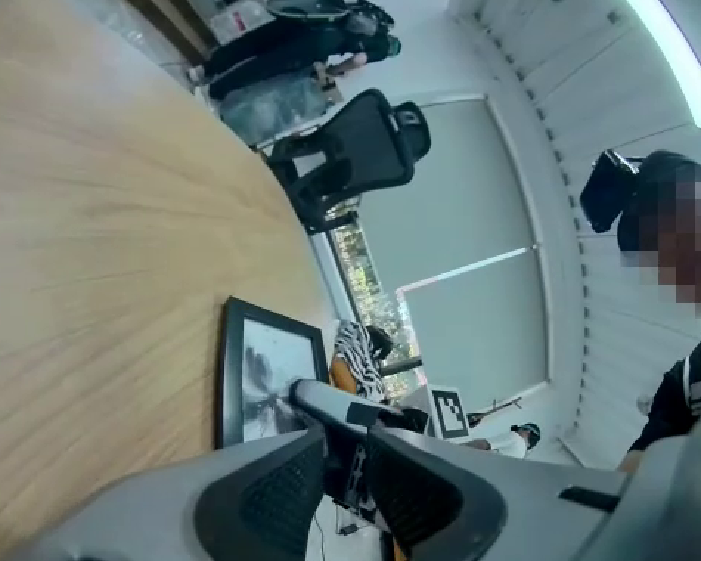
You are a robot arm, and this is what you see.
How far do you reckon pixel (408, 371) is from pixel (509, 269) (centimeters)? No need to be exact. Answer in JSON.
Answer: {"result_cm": 160}
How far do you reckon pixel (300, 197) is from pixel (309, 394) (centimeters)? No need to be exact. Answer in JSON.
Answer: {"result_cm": 112}
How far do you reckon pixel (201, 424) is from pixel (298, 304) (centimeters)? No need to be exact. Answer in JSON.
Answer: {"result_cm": 31}
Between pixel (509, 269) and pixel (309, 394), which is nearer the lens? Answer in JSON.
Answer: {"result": "pixel (309, 394)"}
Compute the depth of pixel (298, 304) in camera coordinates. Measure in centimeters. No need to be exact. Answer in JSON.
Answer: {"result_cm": 42}
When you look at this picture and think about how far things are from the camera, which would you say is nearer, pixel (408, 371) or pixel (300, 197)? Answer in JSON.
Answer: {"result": "pixel (300, 197)"}
